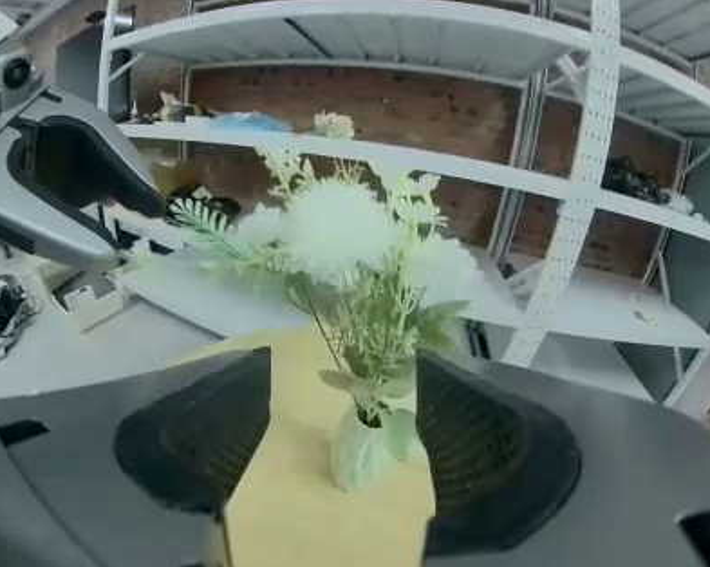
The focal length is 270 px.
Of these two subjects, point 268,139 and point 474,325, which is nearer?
point 268,139

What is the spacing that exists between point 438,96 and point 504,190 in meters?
0.574

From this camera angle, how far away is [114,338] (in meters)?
1.163

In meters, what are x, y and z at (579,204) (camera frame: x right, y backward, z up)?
(0.641, -0.636, 0.192)

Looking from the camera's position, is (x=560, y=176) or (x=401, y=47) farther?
(x=560, y=176)

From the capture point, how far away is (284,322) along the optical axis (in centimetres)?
127.8

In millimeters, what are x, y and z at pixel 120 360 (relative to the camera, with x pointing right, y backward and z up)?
(-1110, -1076, -425)

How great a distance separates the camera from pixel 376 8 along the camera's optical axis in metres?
0.494

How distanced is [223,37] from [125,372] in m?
1.543

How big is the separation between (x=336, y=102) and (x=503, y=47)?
869 millimetres

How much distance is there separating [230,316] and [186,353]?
29.9cm

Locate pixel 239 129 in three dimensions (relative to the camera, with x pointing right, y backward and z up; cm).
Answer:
(-40.6, -79.9, 52.6)

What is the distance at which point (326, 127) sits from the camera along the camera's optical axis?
2.668 ft

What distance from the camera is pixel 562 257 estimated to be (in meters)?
0.717

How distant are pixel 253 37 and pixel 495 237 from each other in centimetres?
145.9

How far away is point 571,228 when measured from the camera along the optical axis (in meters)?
0.671

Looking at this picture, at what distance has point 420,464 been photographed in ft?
1.011

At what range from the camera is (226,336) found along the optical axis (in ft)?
3.811

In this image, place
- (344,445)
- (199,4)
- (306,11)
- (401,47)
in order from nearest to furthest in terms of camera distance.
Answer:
(344,445)
(306,11)
(401,47)
(199,4)

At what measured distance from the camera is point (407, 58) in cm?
94.9

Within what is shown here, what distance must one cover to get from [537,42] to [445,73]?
0.604 meters

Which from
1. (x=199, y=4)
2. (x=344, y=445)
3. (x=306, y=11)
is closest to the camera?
(x=344, y=445)

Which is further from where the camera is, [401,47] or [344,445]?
[401,47]
